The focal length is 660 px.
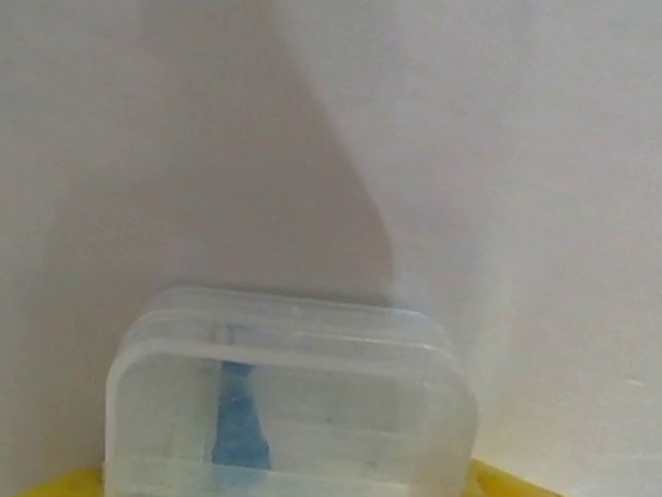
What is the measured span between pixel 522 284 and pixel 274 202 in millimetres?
35

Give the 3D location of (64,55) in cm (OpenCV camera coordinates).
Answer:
(-3.1, -2.3, 7.4)

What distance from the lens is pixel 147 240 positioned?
0.270 feet

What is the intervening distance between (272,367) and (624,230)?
4.9cm

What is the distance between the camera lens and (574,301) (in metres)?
0.09

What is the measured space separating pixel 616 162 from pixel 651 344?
0.03m

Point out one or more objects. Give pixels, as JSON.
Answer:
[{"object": "clear plastic box", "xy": [284, 494]}]

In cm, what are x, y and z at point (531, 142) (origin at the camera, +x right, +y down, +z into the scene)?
(2.4, -1.3, 8.4)

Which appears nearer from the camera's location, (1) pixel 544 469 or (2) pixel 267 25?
(2) pixel 267 25

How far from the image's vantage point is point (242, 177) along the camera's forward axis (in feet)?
0.27

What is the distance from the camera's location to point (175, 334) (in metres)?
0.08

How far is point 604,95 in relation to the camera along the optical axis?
3.26 inches

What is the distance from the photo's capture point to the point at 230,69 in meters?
0.08

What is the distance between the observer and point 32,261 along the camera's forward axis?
82mm

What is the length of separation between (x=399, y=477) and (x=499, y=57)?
5.2 centimetres

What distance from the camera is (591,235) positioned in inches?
3.50

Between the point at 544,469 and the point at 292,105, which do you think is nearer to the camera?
the point at 292,105
